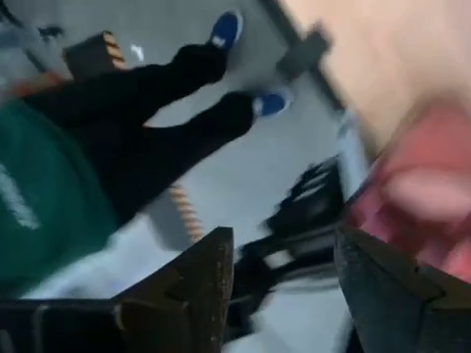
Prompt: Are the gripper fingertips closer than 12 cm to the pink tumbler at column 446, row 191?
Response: No

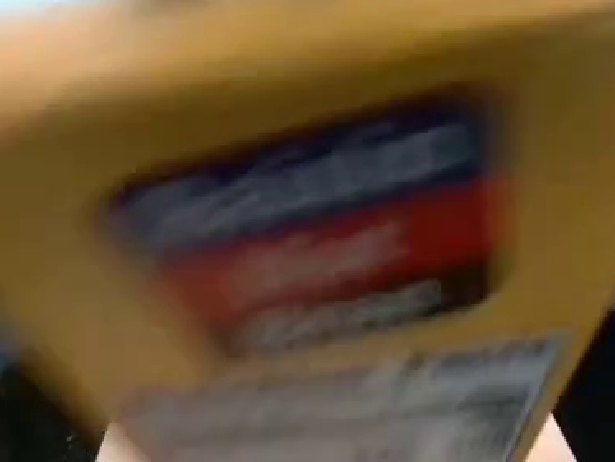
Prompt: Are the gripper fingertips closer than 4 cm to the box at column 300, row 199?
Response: No

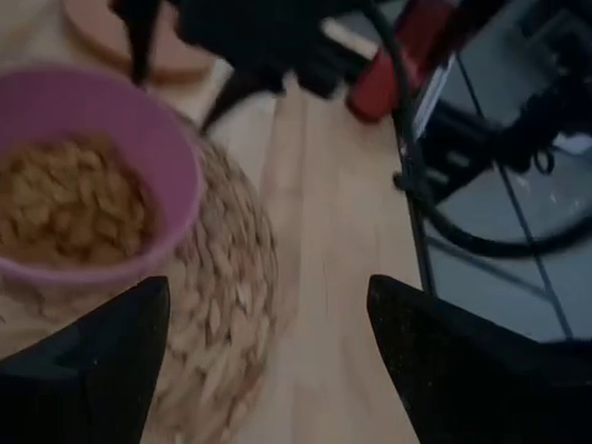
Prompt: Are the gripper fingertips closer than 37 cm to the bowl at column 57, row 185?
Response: Yes

